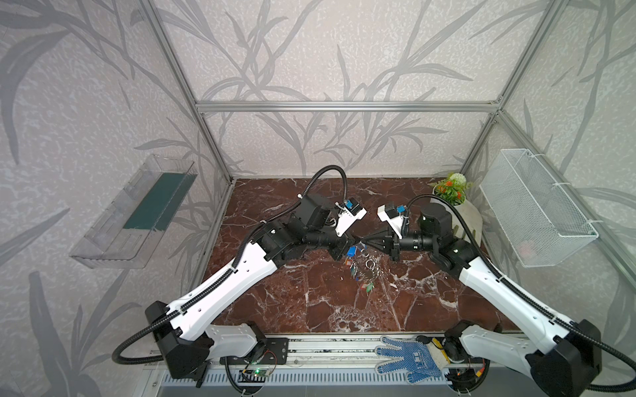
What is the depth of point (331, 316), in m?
0.823
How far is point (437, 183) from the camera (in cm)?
104.0
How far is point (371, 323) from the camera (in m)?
0.807
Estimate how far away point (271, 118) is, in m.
1.032
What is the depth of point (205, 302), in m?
0.408
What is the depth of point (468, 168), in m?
1.207
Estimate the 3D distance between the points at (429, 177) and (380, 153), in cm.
29.5
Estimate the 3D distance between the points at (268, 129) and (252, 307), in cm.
71.7
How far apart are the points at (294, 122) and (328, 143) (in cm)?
18.3
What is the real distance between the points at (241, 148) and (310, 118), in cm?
36.5
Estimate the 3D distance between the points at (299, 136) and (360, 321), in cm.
79.0
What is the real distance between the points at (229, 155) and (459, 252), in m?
1.057
